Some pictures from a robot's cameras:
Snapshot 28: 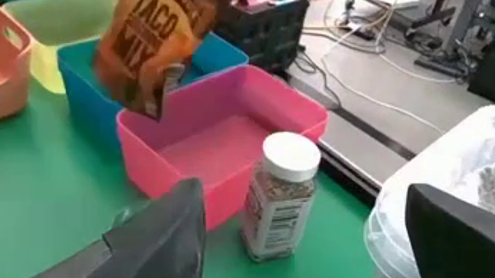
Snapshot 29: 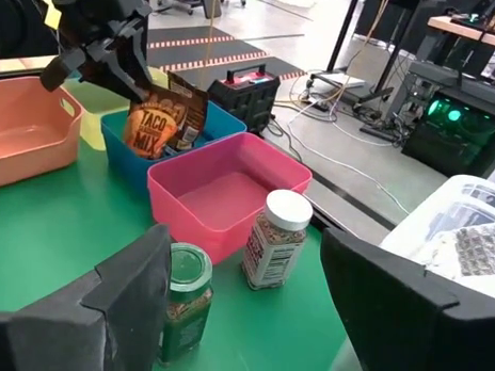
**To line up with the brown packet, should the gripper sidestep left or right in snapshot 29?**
left

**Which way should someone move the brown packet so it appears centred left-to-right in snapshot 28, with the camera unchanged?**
right

